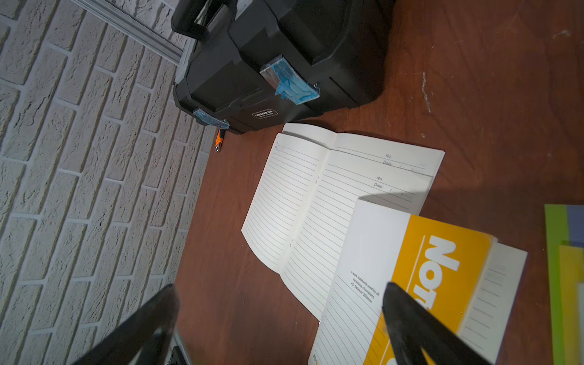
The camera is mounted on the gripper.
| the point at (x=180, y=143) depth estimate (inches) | 27 |
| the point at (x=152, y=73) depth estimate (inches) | 25 |
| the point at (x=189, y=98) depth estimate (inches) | 15 |
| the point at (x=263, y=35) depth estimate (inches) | 8 |
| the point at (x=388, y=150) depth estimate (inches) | 10 |
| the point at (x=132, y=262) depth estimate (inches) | 24 |
